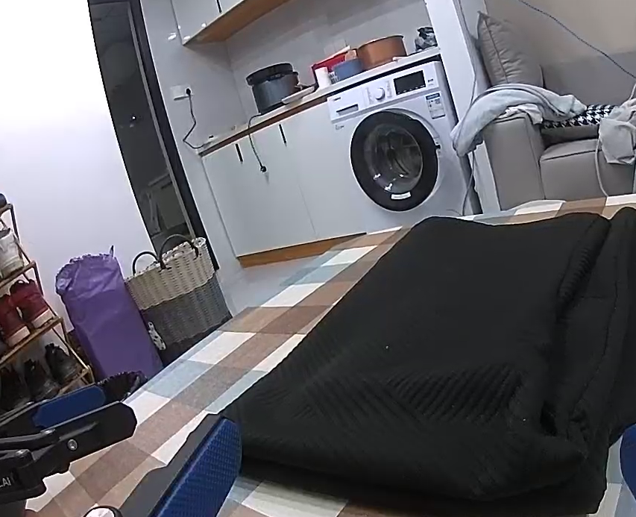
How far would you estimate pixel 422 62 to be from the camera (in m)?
2.162

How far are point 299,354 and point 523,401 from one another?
22.5 centimetres

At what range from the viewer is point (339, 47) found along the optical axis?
3251 millimetres

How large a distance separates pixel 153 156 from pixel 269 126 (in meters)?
1.086

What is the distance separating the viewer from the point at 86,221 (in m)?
2.010

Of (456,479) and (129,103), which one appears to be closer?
(456,479)

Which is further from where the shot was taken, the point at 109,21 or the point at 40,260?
the point at 109,21

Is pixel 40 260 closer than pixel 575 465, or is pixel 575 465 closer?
pixel 575 465

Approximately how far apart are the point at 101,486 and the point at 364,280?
13.26 inches

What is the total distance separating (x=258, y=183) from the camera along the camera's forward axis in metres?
3.232

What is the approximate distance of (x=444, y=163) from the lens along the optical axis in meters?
2.225

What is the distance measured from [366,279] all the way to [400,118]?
1.900 metres

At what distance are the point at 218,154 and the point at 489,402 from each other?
135.16 inches

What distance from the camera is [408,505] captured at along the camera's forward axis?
201mm

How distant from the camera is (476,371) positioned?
0.228 metres

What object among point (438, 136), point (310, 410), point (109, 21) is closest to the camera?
point (310, 410)

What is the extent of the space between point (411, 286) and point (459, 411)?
21.4 cm

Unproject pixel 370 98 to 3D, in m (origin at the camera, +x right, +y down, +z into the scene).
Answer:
(0.249, -0.861, 2.340)

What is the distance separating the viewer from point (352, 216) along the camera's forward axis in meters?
2.794

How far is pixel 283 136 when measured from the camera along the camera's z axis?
292.8 cm

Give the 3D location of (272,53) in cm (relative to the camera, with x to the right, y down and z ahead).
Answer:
(-45.6, -172.0, 359.4)

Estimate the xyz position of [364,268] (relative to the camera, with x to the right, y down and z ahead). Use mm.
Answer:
(64, 14, 622)

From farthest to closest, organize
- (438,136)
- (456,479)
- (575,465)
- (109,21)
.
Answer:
(109,21), (438,136), (456,479), (575,465)
